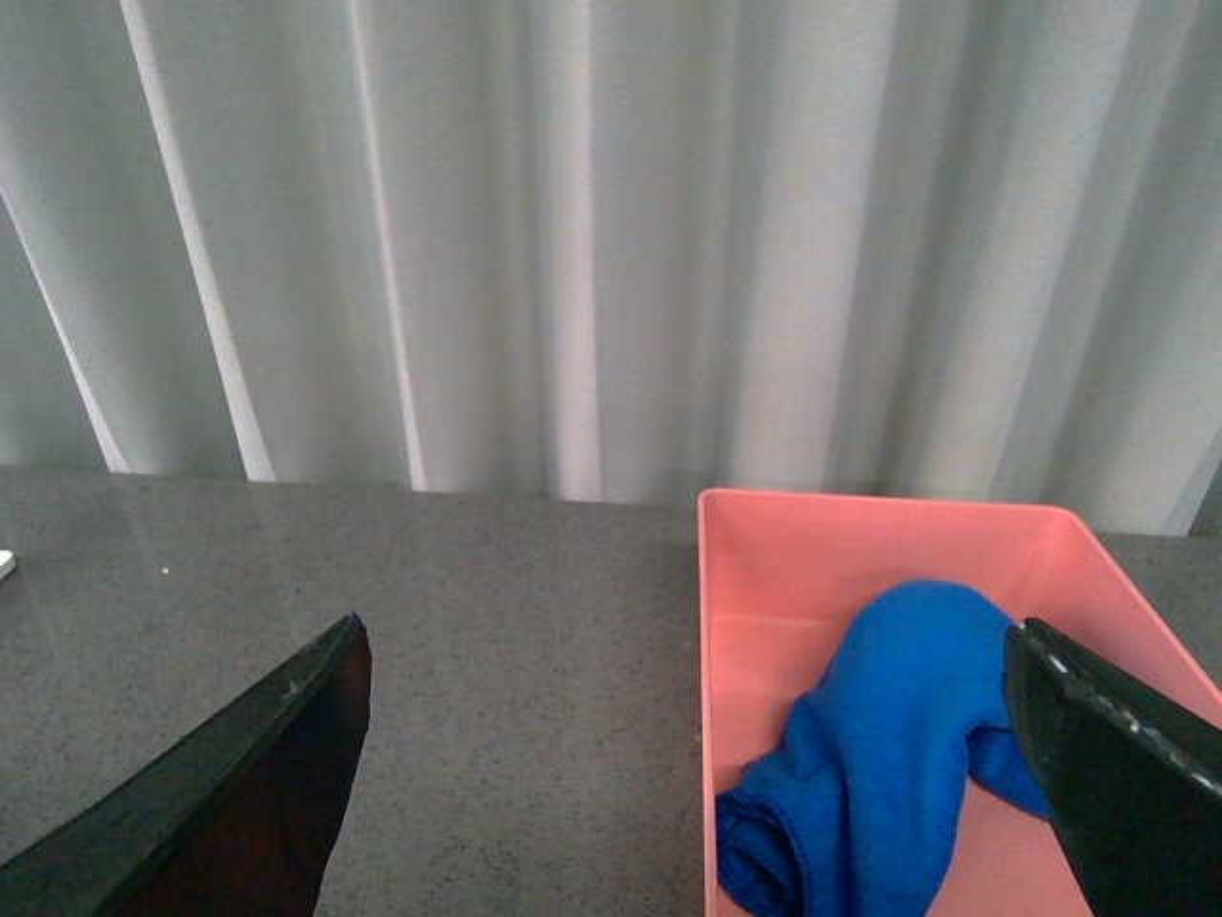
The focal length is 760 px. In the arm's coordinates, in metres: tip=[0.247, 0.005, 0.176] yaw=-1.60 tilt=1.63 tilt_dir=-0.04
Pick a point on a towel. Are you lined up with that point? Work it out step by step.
Towel: pixel (869, 755)
Spot straight below the gripper: below the picture
Offset right in the picture ≈ 0.116 m
Offset up in the picture ≈ 0.190 m
Picture right, in the arm's axes = (cos(yaw), sin(yaw)) = (cos(-1.60), sin(-1.60)) = (-0.029, -1.000)
Picture up, in the arm's axes = (-sin(yaw), cos(yaw)) = (1.000, -0.029)
Move = offset right × picture right + offset up × picture up = 0.116 × (-0.029, -1.000) + 0.190 × (1.000, -0.029) = (0.187, -0.122) m
Target = tip + move = (0.247, 0.005) + (0.187, -0.122) = (0.434, -0.117) m
Length of the move = √(0.187² + (-0.122)²) = 0.223 m
Lined up (within 0.02 m)? 0.223 ≥ 0.02, so no
